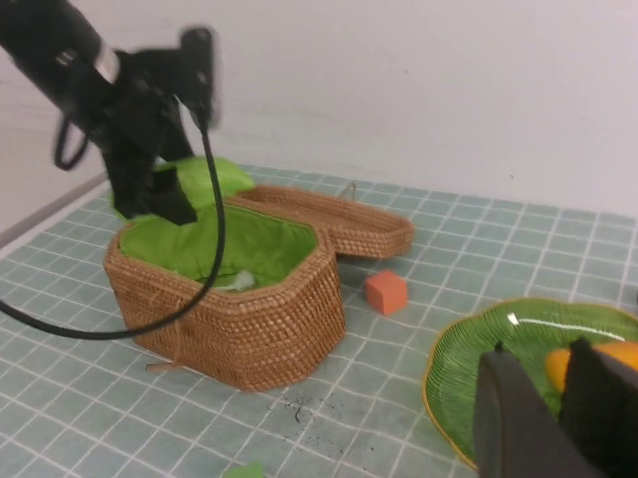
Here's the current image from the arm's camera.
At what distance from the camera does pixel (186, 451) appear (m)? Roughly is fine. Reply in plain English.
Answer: The depth is 0.59 metres.
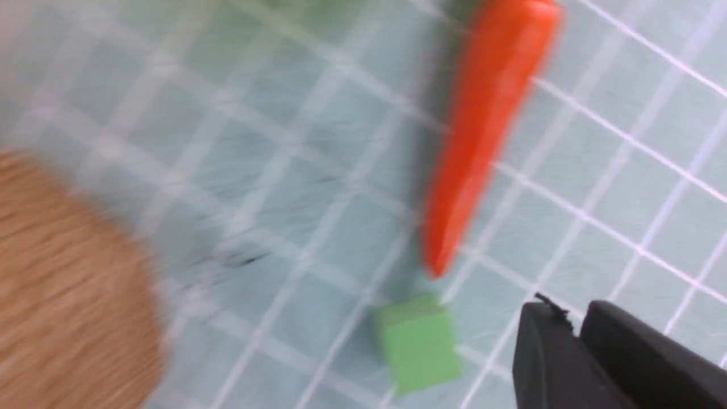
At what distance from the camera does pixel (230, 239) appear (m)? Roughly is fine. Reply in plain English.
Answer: The depth is 0.27 metres.
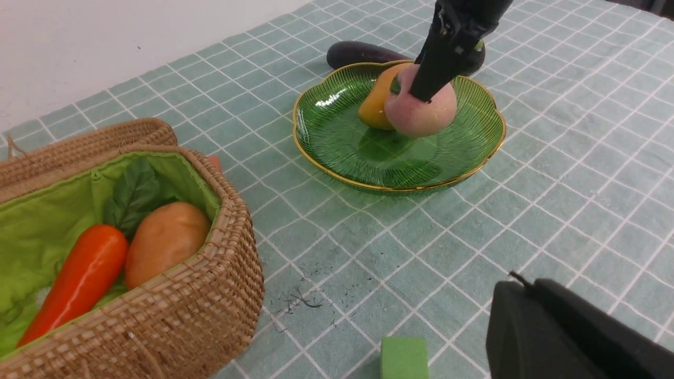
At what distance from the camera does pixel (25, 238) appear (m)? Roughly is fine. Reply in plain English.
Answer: The depth is 0.37 metres.
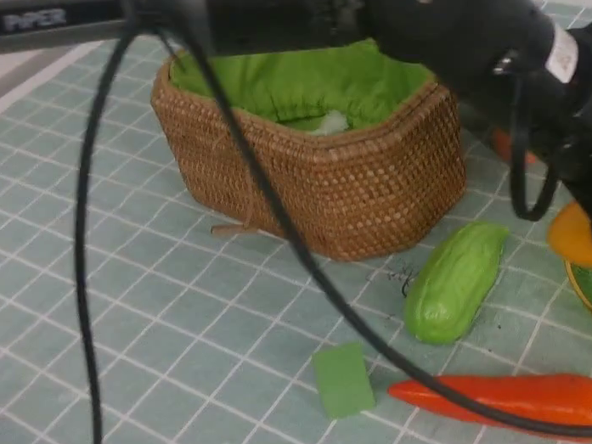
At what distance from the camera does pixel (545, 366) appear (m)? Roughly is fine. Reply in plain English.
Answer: The depth is 0.53 metres.
